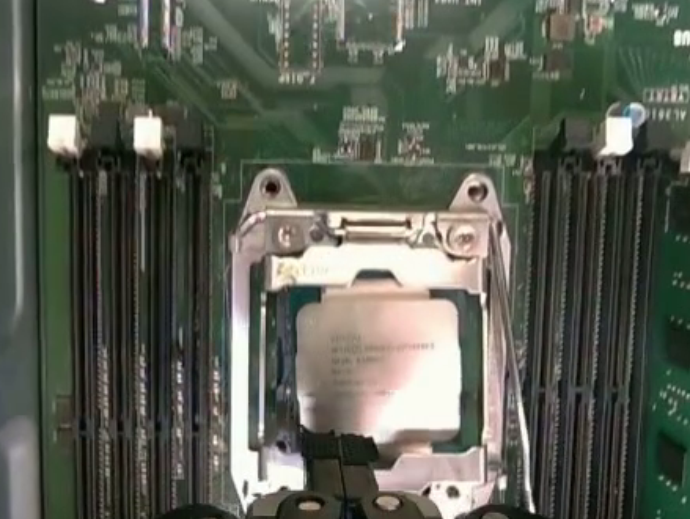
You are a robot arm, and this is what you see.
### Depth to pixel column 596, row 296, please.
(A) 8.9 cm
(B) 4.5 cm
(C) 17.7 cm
C

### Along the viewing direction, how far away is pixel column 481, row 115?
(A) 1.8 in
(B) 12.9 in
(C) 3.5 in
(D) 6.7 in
D

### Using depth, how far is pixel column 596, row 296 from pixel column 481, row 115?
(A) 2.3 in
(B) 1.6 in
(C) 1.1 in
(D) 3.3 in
A

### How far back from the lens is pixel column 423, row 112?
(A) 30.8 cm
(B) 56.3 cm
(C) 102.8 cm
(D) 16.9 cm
D

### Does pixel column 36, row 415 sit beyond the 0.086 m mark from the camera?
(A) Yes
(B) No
A

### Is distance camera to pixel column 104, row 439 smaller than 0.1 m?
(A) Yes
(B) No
B

